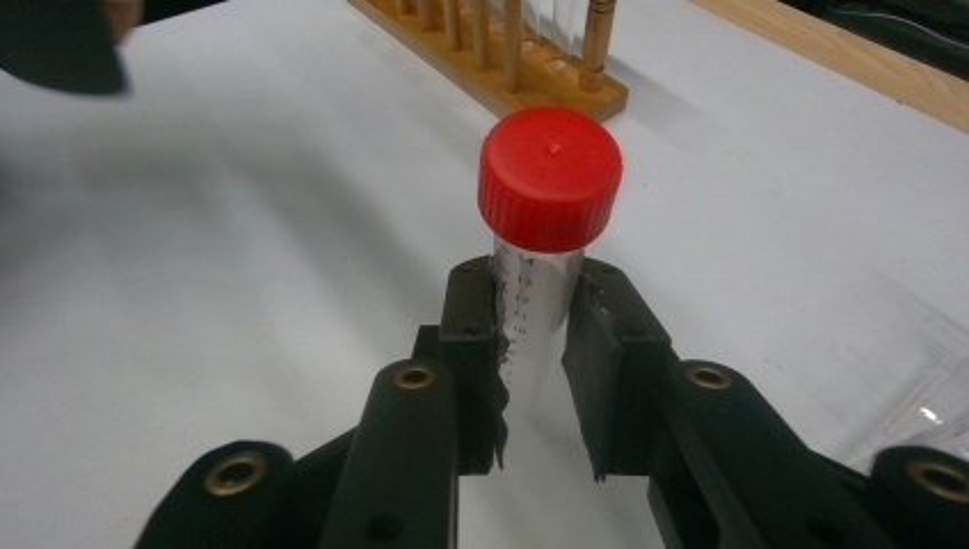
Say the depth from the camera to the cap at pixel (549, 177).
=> About 56 millimetres.
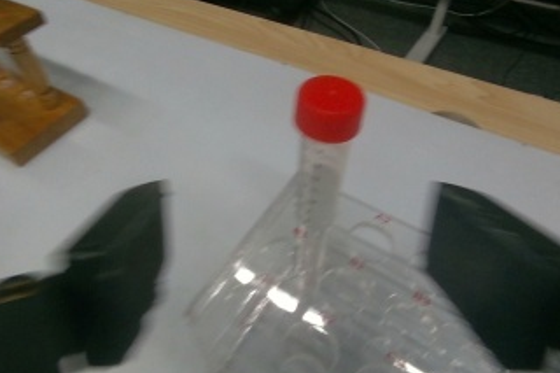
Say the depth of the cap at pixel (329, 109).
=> About 109 millimetres.
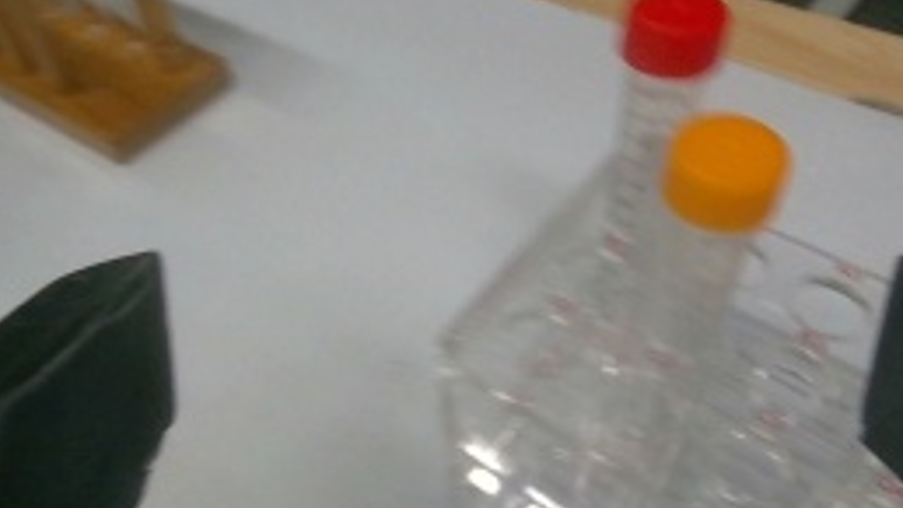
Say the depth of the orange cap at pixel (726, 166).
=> About 129 millimetres.
